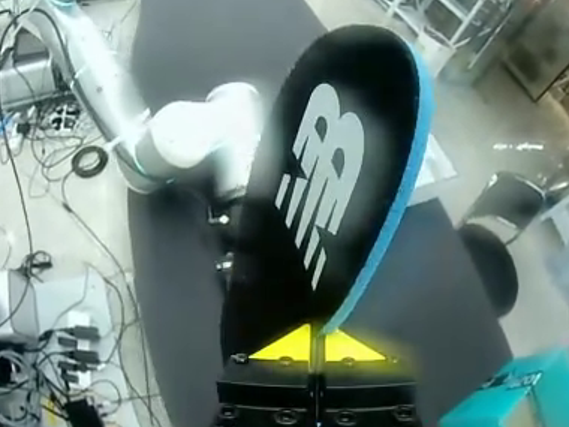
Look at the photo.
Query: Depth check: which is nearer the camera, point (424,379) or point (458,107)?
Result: Point (424,379).
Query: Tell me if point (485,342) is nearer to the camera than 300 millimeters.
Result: No.
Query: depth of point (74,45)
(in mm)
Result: 381 millimeters.
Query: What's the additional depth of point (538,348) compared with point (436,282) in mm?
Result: 874 millimeters.
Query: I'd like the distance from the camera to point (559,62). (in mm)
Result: 3199 millimeters.
